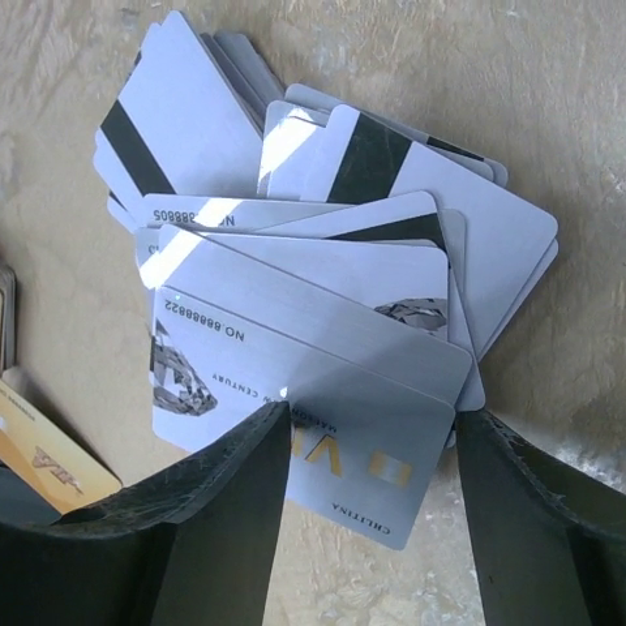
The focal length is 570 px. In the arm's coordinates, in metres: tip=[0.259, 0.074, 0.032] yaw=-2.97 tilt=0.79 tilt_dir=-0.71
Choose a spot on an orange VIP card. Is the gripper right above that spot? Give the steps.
Orange VIP card: at (24, 437)
Going straight down, the gripper lands at: (370, 420)
Offset right in the image ≈ -0.211 m
Offset up in the image ≈ -0.061 m
Image right, in the arm's axes = (cos(yaw), sin(yaw)) = (cos(-2.97), sin(-2.97)) = (-0.985, -0.171)
Image up, in the arm's axes = (-sin(yaw), cos(yaw)) = (0.171, -0.985)
Move = offset right × image right + offset up × image up = -0.211 × (-0.985, -0.171) + (-0.061) × (0.171, -0.985) = (0.197, 0.096) m
Goal = tip + move = (0.259, 0.074) + (0.197, 0.096) = (0.456, 0.170) m
Length of the move = √(0.197² + 0.096²) = 0.219 m
Lined up (within 0.02 m)? 0.219 ≥ 0.02, so no
